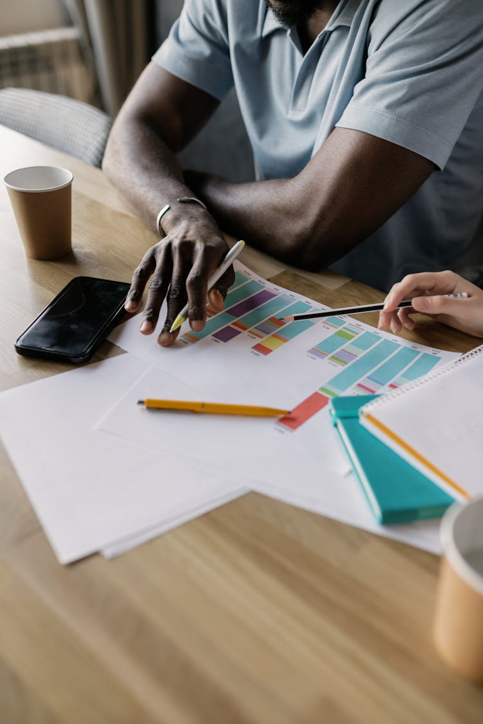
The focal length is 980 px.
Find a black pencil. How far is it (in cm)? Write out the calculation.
Position in the image: (344, 311)
Edges: (281, 318), (411, 302)
Span in pixels = √((411 − 281)² + (318 − 302)²) = 131 px
Physical span ≈ 13.3 cm
Depth = focal length × physical span / span in pixels = 980 × 13.3 / 131 = 99.5 cm
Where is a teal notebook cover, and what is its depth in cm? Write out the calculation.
Position in the image: (385, 470)
Edges: (330, 401), (423, 517)
Span in pixels = √((423 − 330)² + (517 − 401)²) = 149 px
Physical span ≈ 12.0 cm
Depth = focal length × physical span / span in pixels = 980 × 12.0 / 149 = 78.9 cm
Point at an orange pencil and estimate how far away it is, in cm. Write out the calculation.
Position in the image: (213, 407)
Edges: (138, 403), (290, 412)
Span in pixels = √((290 − 138)² + (412 − 403)²) = 152 px
Physical span ≈ 13.5 cm
Depth = focal length × physical span / span in pixels = 980 × 13.5 / 152 = 87.0 cm
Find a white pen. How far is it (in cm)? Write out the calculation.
Position in the image: (211, 280)
Edges: (170, 331), (243, 241)
Span in pixels = √((243 − 170)² + (331 − 241)²) = 116 px
Physical span ≈ 12.4 cm
Depth = focal length × physical span / span in pixels = 980 × 12.4 / 116 = 104.8 cm
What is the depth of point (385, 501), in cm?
77.7
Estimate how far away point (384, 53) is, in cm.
110.7
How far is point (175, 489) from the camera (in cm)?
80.1
